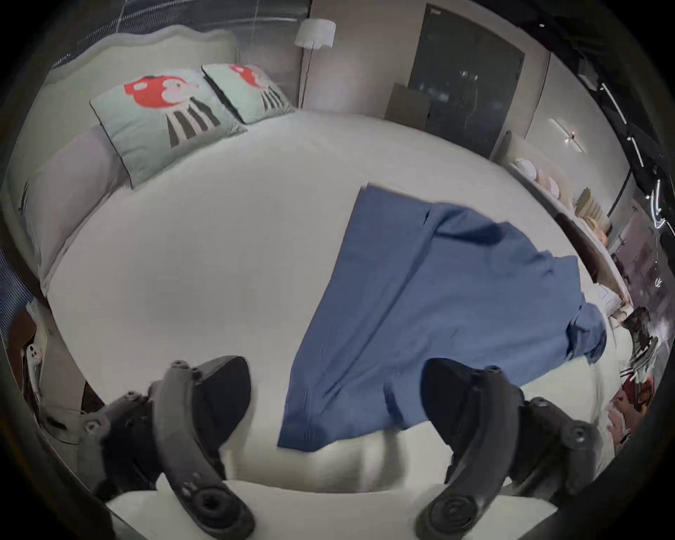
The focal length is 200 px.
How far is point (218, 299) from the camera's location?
0.158 meters

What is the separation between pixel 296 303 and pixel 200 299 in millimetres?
92

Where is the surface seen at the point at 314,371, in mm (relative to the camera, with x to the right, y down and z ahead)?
(-17, 74, 132)

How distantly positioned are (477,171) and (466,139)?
2.360 metres

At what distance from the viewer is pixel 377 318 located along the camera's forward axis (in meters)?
0.167

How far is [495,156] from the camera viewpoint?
203.1 cm

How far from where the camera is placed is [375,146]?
508mm

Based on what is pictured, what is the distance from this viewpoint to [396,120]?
1445 millimetres

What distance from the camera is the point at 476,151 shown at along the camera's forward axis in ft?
6.930

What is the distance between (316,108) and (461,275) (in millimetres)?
2818

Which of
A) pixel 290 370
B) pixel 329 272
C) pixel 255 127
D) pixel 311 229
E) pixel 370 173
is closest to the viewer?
pixel 290 370

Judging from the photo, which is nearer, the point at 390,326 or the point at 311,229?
the point at 390,326

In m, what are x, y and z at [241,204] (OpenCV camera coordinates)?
(-0.135, -0.092, 0.250)

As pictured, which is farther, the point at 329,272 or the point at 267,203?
the point at 267,203

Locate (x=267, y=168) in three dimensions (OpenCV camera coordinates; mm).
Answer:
(-133, -188, 328)

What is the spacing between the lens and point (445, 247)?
0.234 metres

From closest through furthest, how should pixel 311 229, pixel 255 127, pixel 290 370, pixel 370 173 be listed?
pixel 290 370 < pixel 311 229 < pixel 370 173 < pixel 255 127

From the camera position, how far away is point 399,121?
1437mm

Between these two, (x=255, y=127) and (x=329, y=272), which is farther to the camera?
(x=255, y=127)

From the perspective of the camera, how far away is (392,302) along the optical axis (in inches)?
7.10

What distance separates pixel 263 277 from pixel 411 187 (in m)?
0.320

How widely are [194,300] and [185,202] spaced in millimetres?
192

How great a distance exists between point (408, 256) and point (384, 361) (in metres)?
0.118
